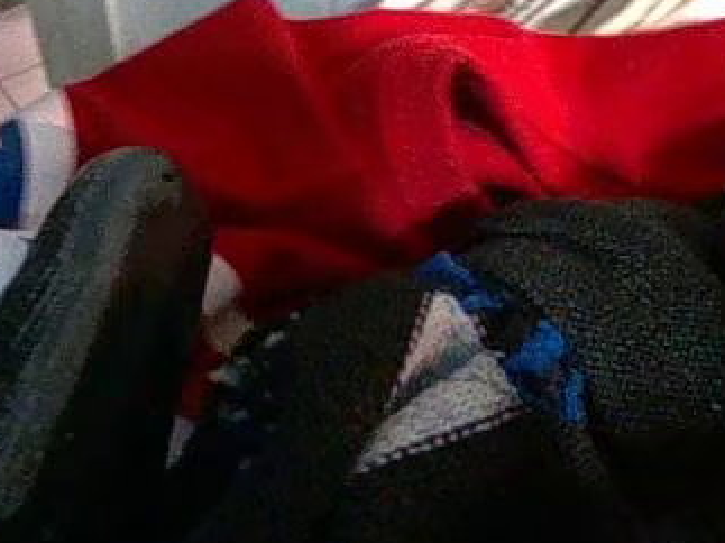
Q: Camera-to-point <315, 93> range, in centimetres?
A: 11.9 cm.
Q: Camera-to-point <654, 16> range, in centimetres?
A: 16.1 cm.
Q: Camera-to-point <279, 418> range, in centimetres?
A: 7.0 cm.
Q: Camera-to-point <360, 259> range, in centimetres?
A: 10.9 cm.
